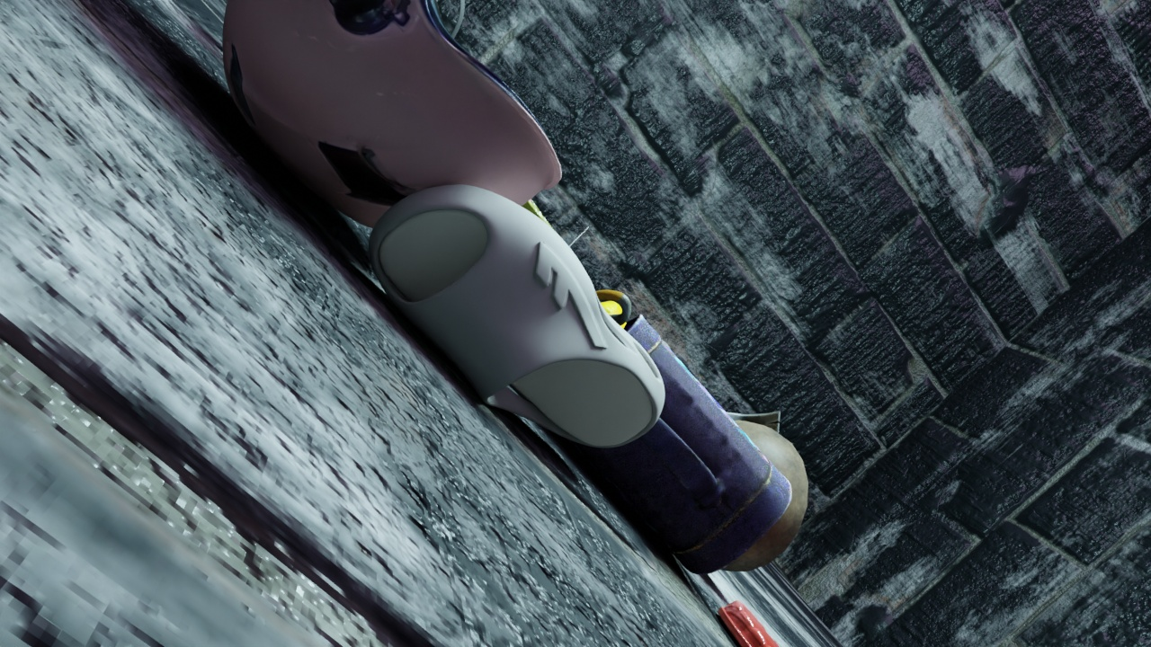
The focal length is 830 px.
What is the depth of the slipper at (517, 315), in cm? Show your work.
Opposite edges: (405, 197), (632, 442)
Real size parallel to the image plane ≈ 22.2 cm
Size in the image = √((632 - 405)² + (442 - 197)²) = 334 px
Depth = focal length × real size / size in the image = 830 × 22.2 / 334 = 55.2 cm
